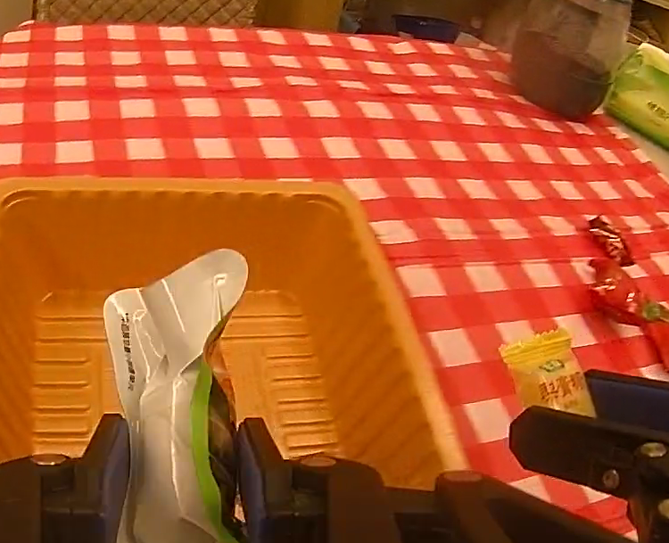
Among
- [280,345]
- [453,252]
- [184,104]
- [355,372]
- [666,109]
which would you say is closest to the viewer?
[355,372]

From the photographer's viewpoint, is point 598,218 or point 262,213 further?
point 598,218

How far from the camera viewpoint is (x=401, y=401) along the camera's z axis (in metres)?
0.310

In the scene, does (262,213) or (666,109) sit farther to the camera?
(666,109)

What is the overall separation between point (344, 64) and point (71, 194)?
0.420 metres

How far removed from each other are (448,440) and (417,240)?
22.7cm

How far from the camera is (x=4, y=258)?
0.306 metres

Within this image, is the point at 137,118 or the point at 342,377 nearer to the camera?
the point at 342,377

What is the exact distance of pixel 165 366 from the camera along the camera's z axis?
146 mm

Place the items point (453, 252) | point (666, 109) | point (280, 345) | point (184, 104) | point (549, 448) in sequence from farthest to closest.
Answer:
point (666, 109), point (184, 104), point (453, 252), point (280, 345), point (549, 448)

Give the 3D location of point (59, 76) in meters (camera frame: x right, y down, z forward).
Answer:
(-0.244, -0.180, 0.549)

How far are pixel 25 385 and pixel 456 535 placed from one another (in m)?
0.278

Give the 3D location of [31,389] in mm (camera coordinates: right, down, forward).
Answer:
(-154, 62, 313)

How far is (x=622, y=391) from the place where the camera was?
7.56 inches

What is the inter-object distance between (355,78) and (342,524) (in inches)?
25.00

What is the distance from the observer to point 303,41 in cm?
71.4

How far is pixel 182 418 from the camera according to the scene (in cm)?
13.6

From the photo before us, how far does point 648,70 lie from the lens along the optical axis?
0.760 meters

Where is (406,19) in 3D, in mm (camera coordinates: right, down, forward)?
(194, -604, 1534)

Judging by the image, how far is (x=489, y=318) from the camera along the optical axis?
0.449 m

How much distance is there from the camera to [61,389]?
0.323 metres

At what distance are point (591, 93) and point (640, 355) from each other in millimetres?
370

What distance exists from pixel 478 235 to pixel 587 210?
0.501ft
